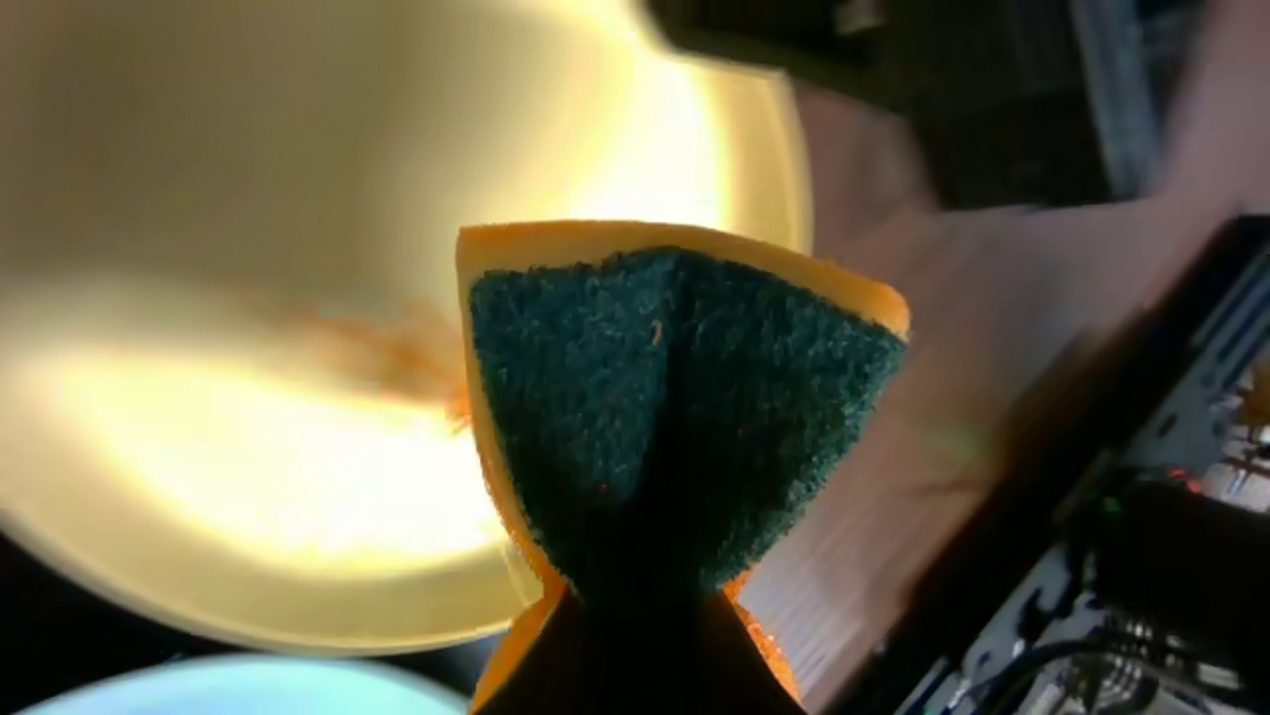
Need depth of the dark green sponge from the camera.
(A) 0.121 metres (B) 0.073 metres
B

What width must the gripper clear to close on the dark green sponge?
(A) 0.020 metres (B) 0.004 metres (C) 0.009 metres (D) 0.043 metres
D

please estimate depth for the yellow plate
(A) 0.250 metres (B) 0.138 metres
B

